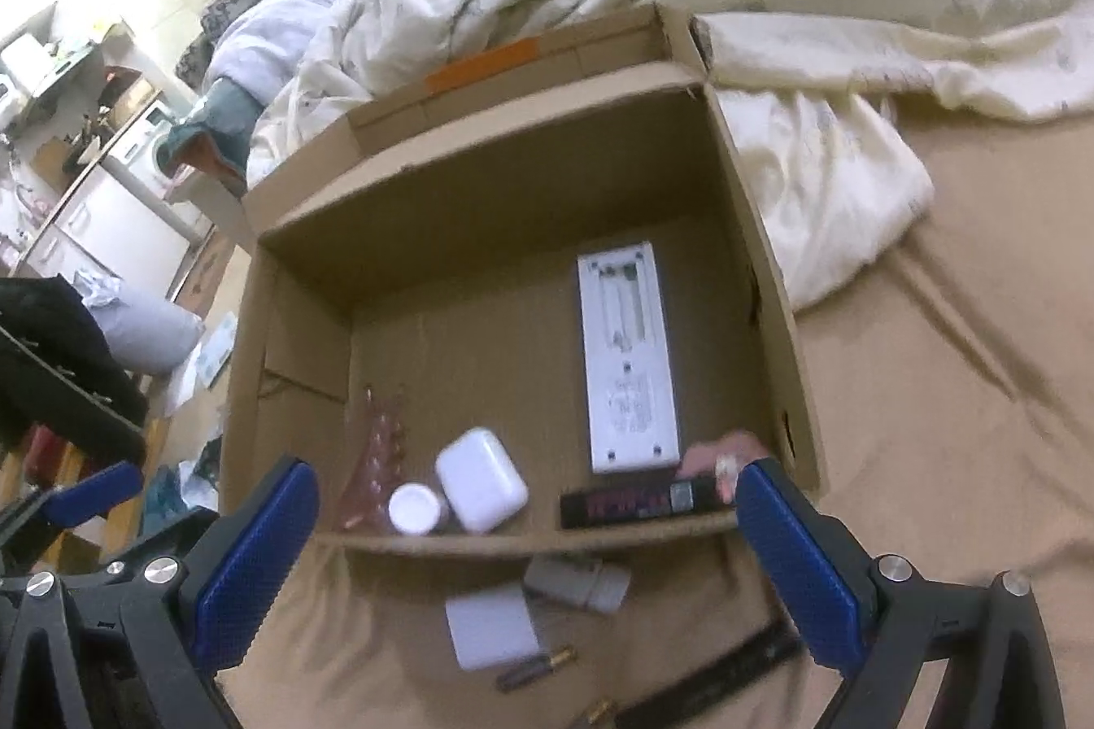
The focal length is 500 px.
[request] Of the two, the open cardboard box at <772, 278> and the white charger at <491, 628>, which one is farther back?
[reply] the white charger
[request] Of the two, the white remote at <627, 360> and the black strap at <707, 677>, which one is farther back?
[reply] the white remote
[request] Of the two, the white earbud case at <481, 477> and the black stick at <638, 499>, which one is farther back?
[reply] the white earbud case
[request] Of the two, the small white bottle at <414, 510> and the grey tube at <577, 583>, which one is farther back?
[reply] the small white bottle
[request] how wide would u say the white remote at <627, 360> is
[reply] about 4.4 centimetres
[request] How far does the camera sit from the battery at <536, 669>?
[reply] about 20.2 centimetres
